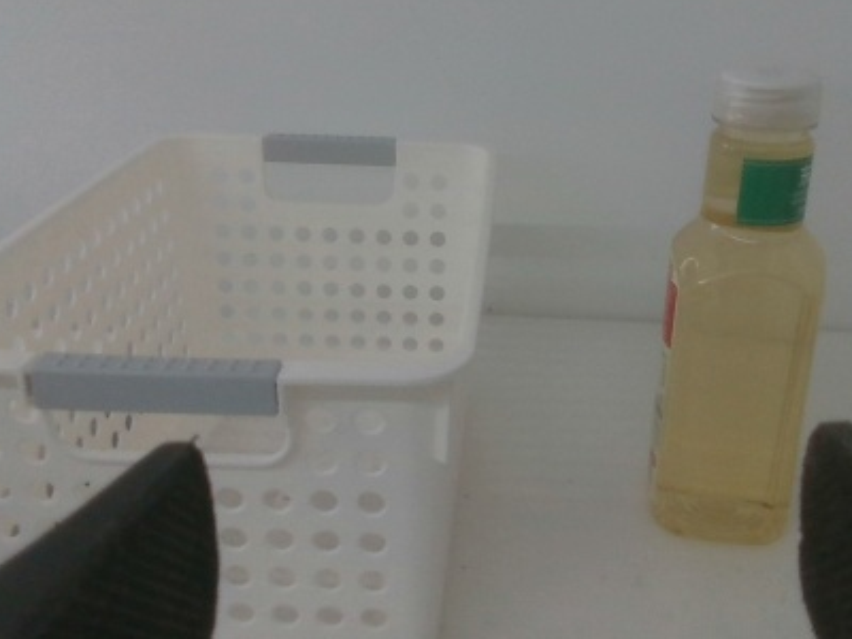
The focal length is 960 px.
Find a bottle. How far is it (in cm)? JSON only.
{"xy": [744, 290], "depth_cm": 37.8}
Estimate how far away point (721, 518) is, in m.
0.429
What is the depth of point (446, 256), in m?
0.531
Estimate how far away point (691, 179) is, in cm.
61.5
